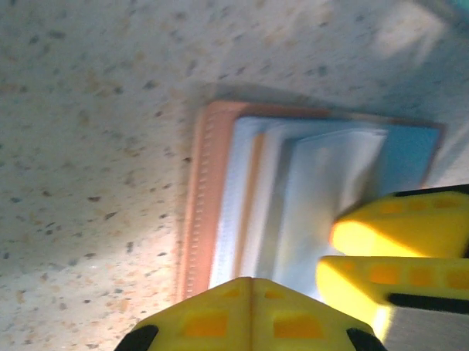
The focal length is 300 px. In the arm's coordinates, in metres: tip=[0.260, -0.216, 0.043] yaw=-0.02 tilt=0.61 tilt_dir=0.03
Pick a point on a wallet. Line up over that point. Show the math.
Wallet: at (232, 194)
Going straight down, the gripper lands at: (207, 245)
Offset right in the image ≈ 0.011 m
Offset up in the image ≈ 0.020 m
Image right, in the arm's axes = (cos(yaw), sin(yaw)) = (cos(-0.02), sin(-0.02)) = (1.000, -0.020)
Image up, in the arm's axes = (-sin(yaw), cos(yaw)) = (0.020, 1.000)
Move = offset right × image right + offset up × image up = 0.011 × (1.000, -0.020) + 0.020 × (0.020, 1.000) = (0.011, 0.020) m
Goal = tip + move = (0.260, -0.216) + (0.011, 0.020) = (0.271, -0.196) m
Length of the move = √(0.011² + 0.020²) = 0.023 m
Lined up to begin with (within 0.02 m)? 0.023 ≥ 0.02, so no
